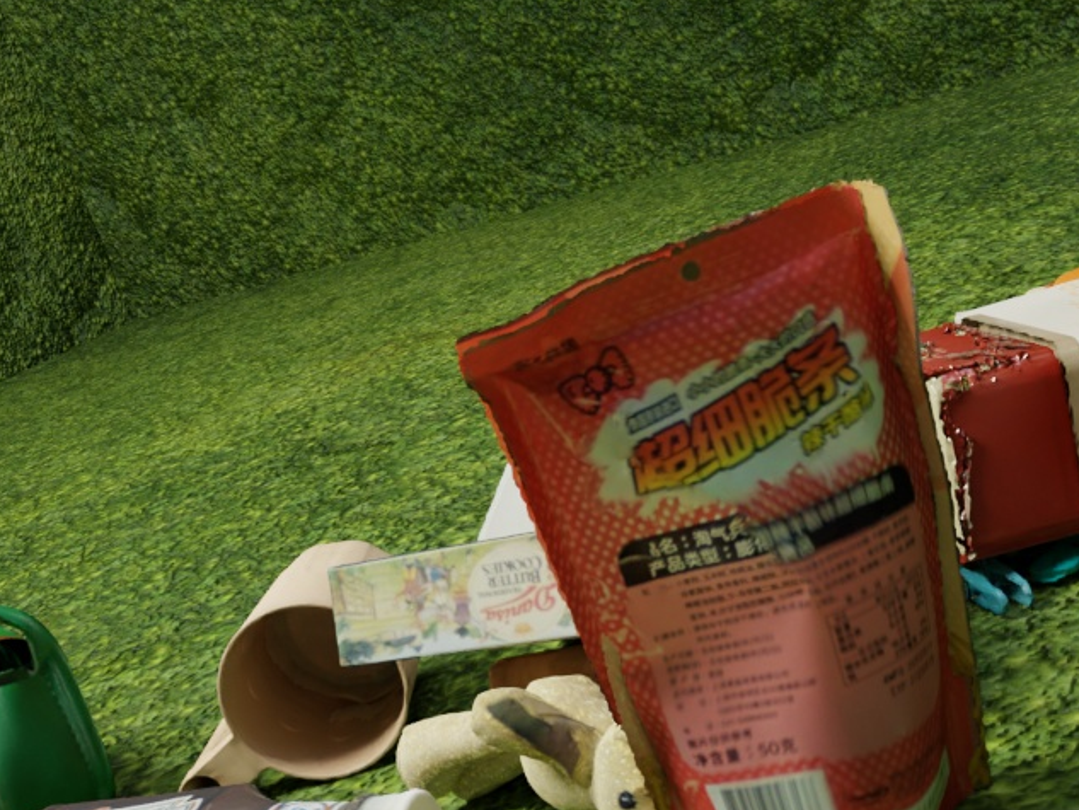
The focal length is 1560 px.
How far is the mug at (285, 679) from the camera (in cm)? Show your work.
Endpoints: (319, 544), (319, 781)
Actual size ≈ 11.1 cm
Size in pixels = 781 - 544 = 237 px
Depth = focal length · actual size / size in pixels = 1560 · 11.1 / 237 = 73.1 cm
